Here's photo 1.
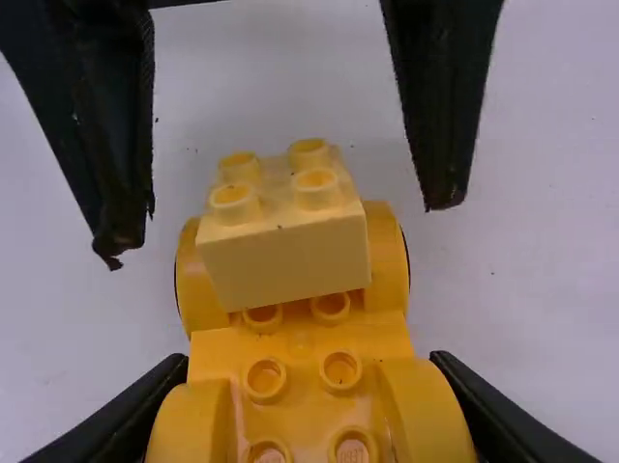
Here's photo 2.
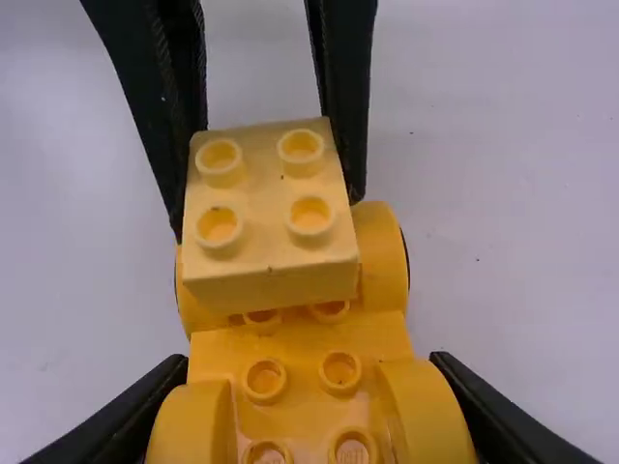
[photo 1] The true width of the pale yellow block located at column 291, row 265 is 1.3 inches.
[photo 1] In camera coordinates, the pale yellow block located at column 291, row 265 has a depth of 3.1 inches.
